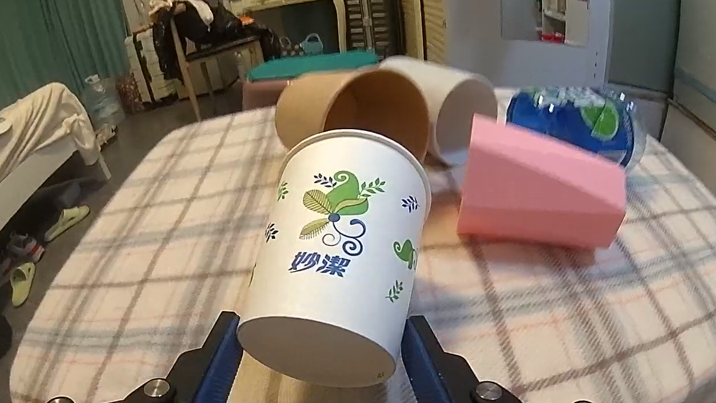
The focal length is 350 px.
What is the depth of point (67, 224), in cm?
126.8
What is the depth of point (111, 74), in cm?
266.9
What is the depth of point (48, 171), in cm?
115.8
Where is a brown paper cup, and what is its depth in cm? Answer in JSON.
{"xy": [375, 99], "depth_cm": 24.2}
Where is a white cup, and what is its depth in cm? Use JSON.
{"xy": [324, 308], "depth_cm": 9.2}
